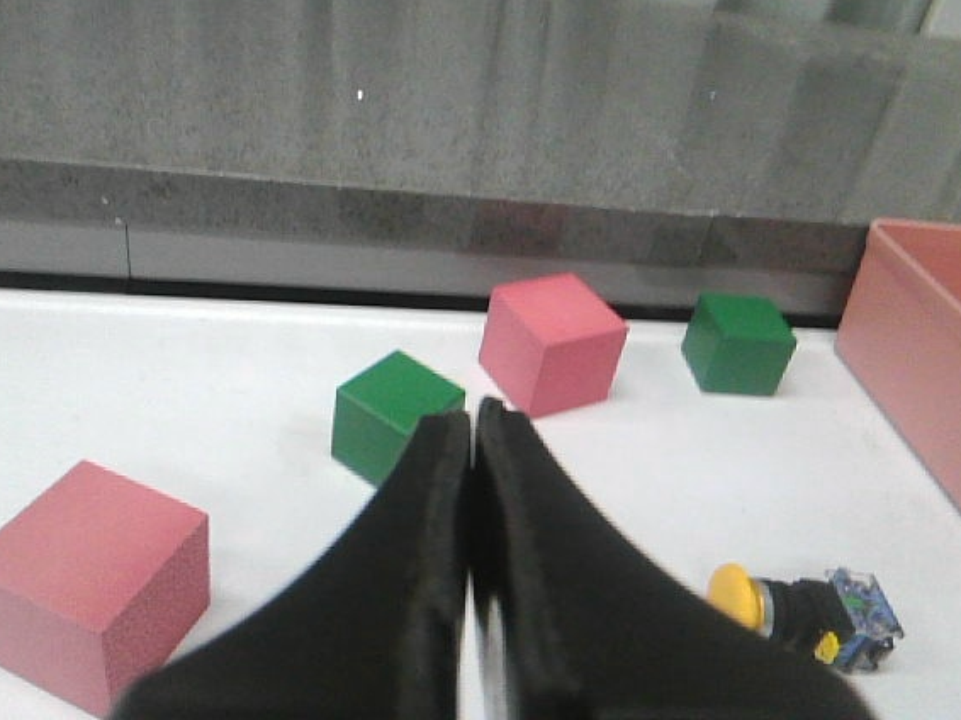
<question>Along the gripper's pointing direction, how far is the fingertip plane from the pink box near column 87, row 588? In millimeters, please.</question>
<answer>Looks like 146mm.</answer>
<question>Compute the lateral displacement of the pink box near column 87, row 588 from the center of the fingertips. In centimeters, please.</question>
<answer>13.3cm to the left, more or less.</answer>
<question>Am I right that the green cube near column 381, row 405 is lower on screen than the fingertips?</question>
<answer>No.</answer>
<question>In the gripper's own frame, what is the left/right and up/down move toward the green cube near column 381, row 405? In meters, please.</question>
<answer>Go 0.041m to the left and 0.132m down.</answer>
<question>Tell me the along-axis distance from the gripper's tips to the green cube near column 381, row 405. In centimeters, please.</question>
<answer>Around 27.0cm to go.</answer>
